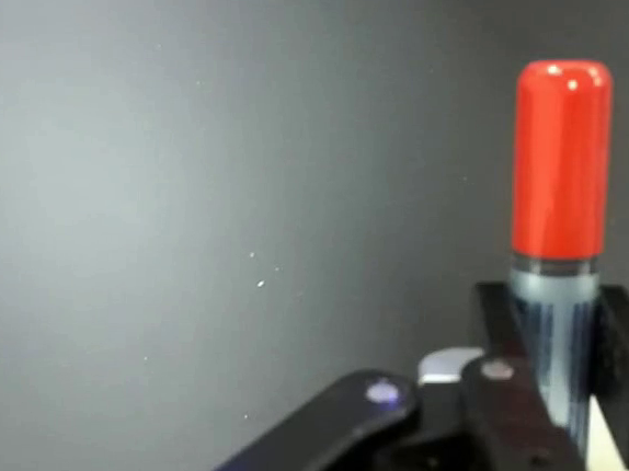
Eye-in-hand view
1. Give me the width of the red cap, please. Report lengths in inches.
About 0.7 inches.
